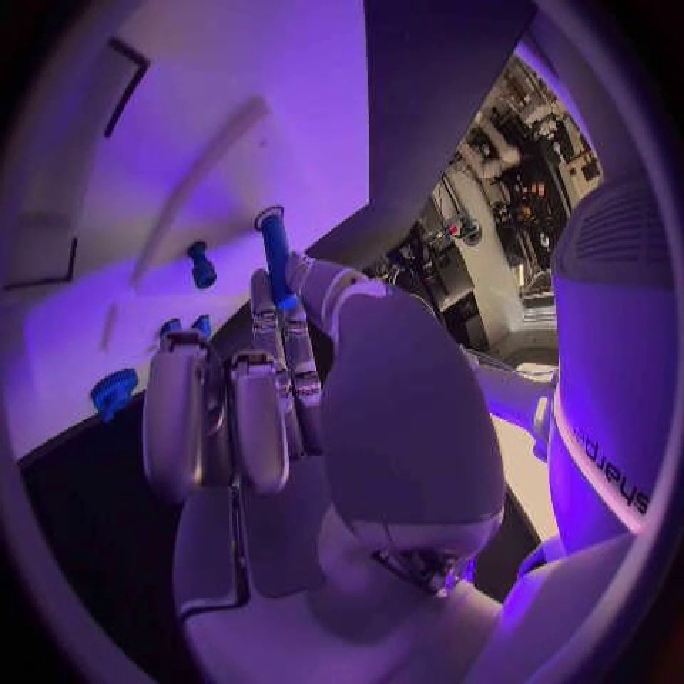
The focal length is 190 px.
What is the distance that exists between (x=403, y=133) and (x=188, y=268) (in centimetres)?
18.0

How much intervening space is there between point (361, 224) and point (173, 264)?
23.4 cm

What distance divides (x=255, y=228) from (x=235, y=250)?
0.069 feet

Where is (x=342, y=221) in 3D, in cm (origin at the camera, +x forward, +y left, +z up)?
(20.7, -0.6, 11.1)

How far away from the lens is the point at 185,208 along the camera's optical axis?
6.5cm

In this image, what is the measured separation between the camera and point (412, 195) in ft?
0.840

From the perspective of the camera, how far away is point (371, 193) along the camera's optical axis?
18.4cm

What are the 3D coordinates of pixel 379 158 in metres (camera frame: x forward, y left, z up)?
(0.135, -0.036, 0.126)

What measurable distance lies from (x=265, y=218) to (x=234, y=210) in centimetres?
2.5

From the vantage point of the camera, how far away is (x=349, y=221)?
221 millimetres

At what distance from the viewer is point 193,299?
13.3cm

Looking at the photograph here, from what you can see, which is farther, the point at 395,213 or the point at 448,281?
the point at 448,281

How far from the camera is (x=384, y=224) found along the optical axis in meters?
0.312

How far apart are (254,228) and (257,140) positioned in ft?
0.189

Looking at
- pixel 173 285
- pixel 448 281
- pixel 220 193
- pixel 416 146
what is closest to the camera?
pixel 220 193

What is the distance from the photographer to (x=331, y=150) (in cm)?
9.8

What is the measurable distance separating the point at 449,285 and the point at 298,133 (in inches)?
58.14

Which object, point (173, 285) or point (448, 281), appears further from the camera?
point (448, 281)

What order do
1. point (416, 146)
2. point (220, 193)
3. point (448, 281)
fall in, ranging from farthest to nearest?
1. point (448, 281)
2. point (416, 146)
3. point (220, 193)

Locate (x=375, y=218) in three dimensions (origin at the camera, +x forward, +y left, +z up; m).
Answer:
(0.263, -0.057, 0.147)

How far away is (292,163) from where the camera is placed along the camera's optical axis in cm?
9.0

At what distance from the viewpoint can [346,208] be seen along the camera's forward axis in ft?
0.604

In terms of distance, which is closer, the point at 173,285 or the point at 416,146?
the point at 173,285
